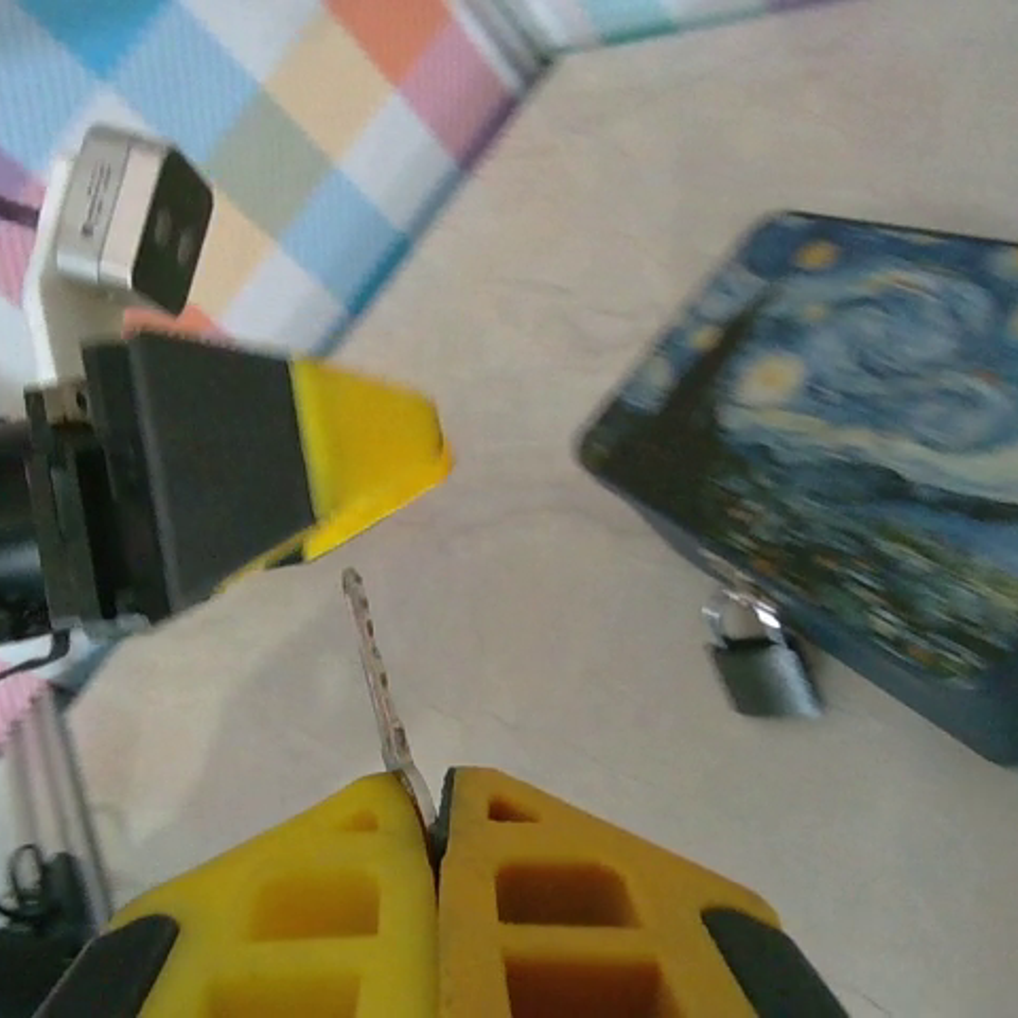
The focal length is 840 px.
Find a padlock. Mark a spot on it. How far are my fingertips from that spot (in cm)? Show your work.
Where the fingertips would meet: at (433, 826), depth ≈ 9.3 cm
Padlock: at (762, 669), depth ≈ 28.8 cm
Ahead = object depth − fingertip depth = 28.8 − 9.3 = 19.5 cm
Right of the fingertips ≈ 11.7 cm
Down from the fingertips ≈ 1.9 cm
Total distance = √(ahead² + right² + down²) = √(19.5² + 11.7² + 1.9²) = 22.8 cm
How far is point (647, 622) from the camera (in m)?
0.360
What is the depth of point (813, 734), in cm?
29.0
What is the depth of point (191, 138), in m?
0.669
